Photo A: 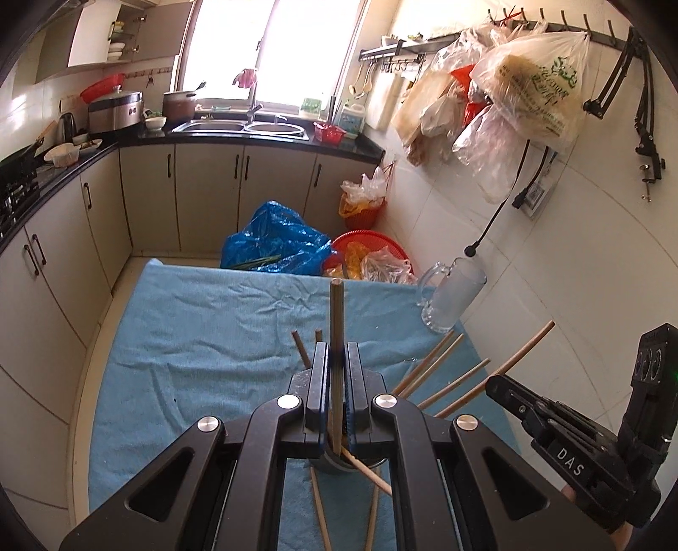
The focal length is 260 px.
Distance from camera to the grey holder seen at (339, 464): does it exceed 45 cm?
No
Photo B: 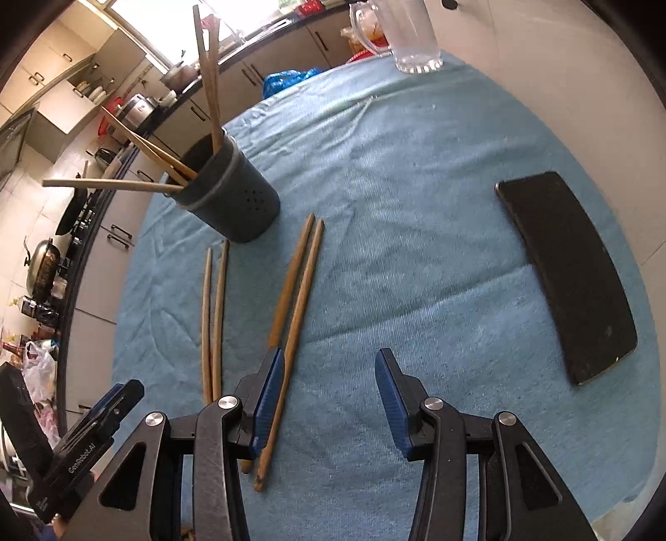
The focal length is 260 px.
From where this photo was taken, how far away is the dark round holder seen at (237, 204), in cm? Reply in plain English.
It's roughly 21.3 cm from the lens.
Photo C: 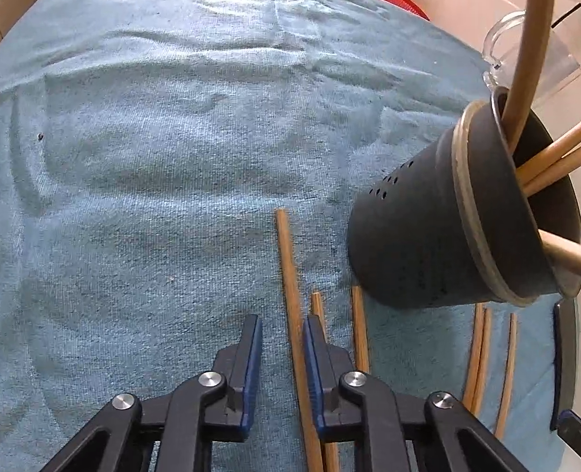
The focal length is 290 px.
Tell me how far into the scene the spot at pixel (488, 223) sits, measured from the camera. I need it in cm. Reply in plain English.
Maybe 6.9 cm.
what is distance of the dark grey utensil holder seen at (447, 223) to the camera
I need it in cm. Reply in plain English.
I'd estimate 8.3 cm.
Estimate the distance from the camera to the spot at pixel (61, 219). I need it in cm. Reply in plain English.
Looks like 11.0 cm.
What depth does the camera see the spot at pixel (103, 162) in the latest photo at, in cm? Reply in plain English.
That's 12.4 cm.
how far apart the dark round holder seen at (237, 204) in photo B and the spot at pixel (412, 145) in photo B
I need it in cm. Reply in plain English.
Roughly 18.0 cm.
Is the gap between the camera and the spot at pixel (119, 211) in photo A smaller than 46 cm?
No
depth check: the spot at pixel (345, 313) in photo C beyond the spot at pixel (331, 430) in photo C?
Yes
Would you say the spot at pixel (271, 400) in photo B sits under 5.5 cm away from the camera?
No
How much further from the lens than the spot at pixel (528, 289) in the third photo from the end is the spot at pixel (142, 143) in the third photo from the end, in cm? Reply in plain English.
I'd say 38.8 cm.
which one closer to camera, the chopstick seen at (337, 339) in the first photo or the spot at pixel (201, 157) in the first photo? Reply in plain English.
Should be the chopstick seen at (337, 339) in the first photo.
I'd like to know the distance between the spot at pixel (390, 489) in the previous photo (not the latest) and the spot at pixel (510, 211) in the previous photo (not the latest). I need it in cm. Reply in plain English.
Around 21.4 cm, point to point.
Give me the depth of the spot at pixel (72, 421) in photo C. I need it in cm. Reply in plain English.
Looks like 8.4 cm.
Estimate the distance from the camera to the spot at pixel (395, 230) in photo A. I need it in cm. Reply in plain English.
The depth is 113.2 cm.
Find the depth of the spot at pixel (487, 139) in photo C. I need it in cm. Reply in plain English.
Looks like 6.6 cm.
